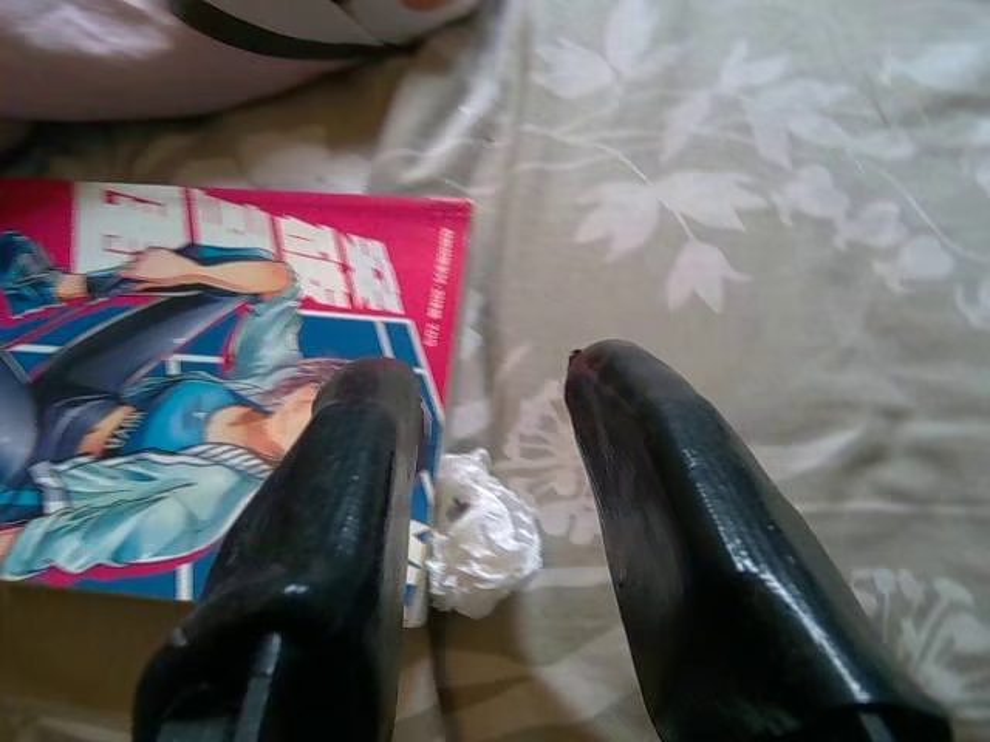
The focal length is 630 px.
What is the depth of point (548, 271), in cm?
24.0
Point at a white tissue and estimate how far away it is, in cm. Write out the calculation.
Pixel: (486, 537)
Opposite edges: (484, 450), (484, 616)
Span in the image = 616 - 450 = 166 px
Physical span: about 5.0 cm
Distance = focal length * physical span / span in the image = 630 * 5.0 / 166 = 19.0 cm
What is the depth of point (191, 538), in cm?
18.0
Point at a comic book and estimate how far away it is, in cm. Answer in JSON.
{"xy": [177, 320], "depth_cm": 21.7}
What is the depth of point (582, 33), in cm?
29.4
